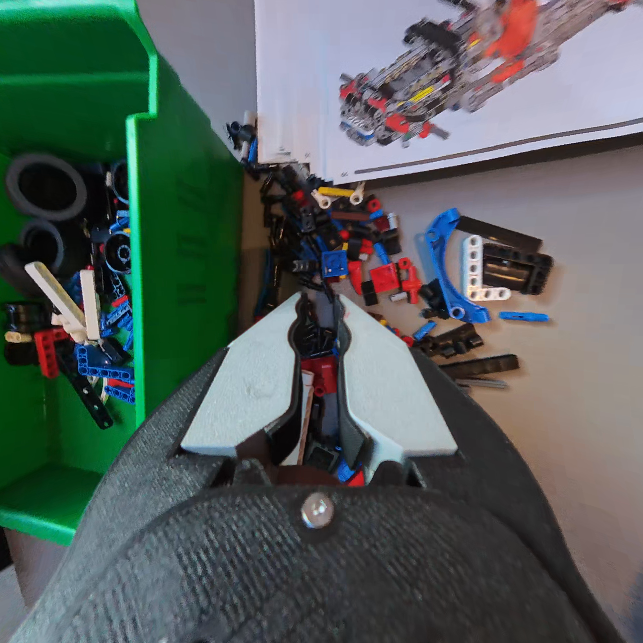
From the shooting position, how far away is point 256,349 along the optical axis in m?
0.09

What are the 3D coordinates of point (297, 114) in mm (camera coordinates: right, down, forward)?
(-15, -132, 171)

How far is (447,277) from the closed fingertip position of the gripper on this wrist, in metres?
0.08

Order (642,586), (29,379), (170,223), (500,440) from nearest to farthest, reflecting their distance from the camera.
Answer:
1. (500,440)
2. (170,223)
3. (642,586)
4. (29,379)

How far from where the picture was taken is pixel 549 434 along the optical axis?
175 millimetres

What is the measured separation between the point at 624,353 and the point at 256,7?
1.026 feet

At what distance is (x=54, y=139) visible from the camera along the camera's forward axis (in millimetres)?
174

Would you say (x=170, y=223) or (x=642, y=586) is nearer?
(x=170, y=223)

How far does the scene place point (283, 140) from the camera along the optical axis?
176 millimetres

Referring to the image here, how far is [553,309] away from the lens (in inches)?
6.52

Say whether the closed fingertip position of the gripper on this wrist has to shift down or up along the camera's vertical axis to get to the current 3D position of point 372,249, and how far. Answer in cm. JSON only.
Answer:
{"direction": "up", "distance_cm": 3.3}

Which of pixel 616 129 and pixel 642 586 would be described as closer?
pixel 616 129

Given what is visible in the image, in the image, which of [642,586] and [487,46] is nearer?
[487,46]

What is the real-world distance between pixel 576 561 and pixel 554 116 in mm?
274

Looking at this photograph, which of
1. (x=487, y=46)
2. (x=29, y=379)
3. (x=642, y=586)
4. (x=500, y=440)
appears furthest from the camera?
(x=29, y=379)

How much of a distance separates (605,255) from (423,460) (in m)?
0.18

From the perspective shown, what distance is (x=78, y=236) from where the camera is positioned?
0.20 metres

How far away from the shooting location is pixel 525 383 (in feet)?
0.57

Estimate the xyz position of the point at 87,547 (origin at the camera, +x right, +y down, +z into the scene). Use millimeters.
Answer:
(-42, 40, 48)

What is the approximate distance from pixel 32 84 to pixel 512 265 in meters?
0.26

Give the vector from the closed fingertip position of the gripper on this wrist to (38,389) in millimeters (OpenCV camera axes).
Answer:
(-249, 75, 85)

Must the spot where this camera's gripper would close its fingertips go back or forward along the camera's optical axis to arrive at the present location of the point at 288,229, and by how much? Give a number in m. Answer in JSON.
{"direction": "forward", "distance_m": 0.030}

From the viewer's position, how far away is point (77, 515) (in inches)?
8.11

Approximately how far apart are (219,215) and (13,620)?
205.8 cm

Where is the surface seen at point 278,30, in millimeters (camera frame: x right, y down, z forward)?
(-27, -183, 170)

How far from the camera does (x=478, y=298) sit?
16.5 cm

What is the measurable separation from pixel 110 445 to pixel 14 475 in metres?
0.08
